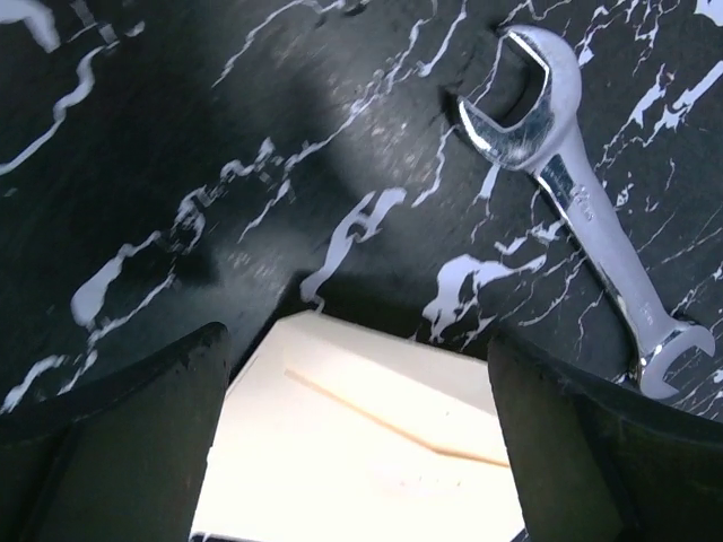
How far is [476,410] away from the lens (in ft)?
0.764

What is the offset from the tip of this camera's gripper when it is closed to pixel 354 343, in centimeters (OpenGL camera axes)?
(-0.2, -1.0, -4.3)

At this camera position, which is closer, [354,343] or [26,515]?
[26,515]

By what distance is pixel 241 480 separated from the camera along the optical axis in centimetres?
21.0

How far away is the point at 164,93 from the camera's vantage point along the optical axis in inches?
5.32

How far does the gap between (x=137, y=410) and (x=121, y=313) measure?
0.082m

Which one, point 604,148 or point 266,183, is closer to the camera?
point 266,183

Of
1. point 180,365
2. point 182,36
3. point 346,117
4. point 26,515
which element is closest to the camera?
point 26,515

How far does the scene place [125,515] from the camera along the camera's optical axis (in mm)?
85

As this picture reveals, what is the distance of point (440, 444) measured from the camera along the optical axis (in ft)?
0.780

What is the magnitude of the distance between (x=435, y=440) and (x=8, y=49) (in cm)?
21.7

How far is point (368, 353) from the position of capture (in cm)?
19.7

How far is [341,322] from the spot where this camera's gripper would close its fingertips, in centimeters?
3.9

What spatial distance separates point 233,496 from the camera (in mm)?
213

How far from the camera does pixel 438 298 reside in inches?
7.74

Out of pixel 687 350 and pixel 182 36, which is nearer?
pixel 182 36

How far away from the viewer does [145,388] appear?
9.3cm

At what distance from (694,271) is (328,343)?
0.184 meters

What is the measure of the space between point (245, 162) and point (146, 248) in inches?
1.64

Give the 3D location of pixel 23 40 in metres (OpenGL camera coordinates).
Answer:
(-0.084, 0.057, -0.121)

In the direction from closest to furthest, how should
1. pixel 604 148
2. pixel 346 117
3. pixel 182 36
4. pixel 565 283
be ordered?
pixel 182 36 < pixel 346 117 < pixel 604 148 < pixel 565 283

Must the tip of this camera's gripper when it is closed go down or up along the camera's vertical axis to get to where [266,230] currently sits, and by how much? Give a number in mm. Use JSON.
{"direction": "up", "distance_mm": 32}

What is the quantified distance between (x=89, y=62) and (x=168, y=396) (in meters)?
0.089

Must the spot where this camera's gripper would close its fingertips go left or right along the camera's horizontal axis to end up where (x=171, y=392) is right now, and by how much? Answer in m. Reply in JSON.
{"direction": "left", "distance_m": 0.040}

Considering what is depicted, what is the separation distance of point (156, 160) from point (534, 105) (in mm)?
120

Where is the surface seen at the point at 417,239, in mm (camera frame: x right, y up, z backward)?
(21, 11, -181)

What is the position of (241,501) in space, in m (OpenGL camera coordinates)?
(-0.054, -0.103, -0.217)
